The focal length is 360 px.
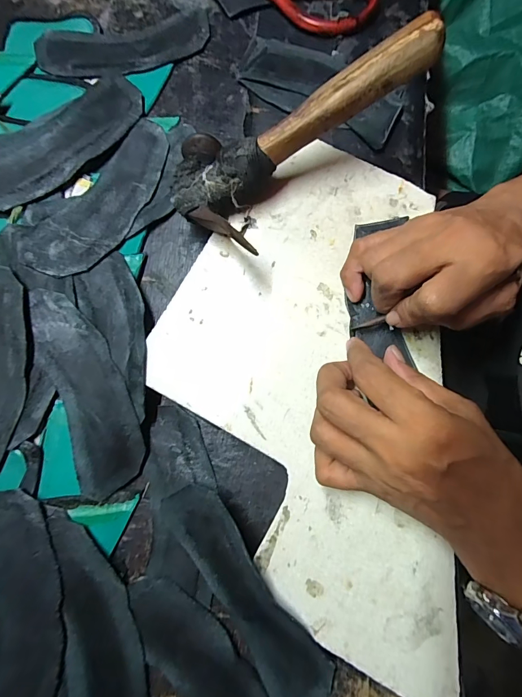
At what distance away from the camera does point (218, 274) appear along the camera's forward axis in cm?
26.1

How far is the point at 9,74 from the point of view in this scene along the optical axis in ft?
1.02

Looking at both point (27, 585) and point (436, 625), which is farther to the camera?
point (27, 585)

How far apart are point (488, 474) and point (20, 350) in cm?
29.1

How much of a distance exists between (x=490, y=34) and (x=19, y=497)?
106.1 cm

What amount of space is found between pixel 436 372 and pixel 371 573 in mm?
131

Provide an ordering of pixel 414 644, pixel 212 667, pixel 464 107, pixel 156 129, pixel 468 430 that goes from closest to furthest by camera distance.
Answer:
pixel 468 430
pixel 414 644
pixel 212 667
pixel 156 129
pixel 464 107

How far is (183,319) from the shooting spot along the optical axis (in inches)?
10.20

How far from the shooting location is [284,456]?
0.786 ft

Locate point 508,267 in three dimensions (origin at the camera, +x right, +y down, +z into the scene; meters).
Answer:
(0.132, -0.043, 0.185)

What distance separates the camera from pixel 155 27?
320 millimetres

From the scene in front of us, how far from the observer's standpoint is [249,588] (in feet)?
0.74

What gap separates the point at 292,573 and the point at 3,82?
435 mm

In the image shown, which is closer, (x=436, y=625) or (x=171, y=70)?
(x=436, y=625)

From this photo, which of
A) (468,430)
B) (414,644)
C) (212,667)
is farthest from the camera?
(212,667)

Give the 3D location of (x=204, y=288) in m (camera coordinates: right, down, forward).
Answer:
(-0.040, -0.043, 0.260)

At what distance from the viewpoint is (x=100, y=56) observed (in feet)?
1.03

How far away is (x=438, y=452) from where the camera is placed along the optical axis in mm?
172

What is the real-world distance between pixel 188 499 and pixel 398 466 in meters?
0.14

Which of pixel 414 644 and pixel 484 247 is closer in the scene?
pixel 484 247

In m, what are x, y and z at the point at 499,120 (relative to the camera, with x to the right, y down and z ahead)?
(0.530, -0.506, 0.759)

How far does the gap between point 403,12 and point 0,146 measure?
0.35 metres

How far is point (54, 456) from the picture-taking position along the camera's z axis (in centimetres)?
26.0
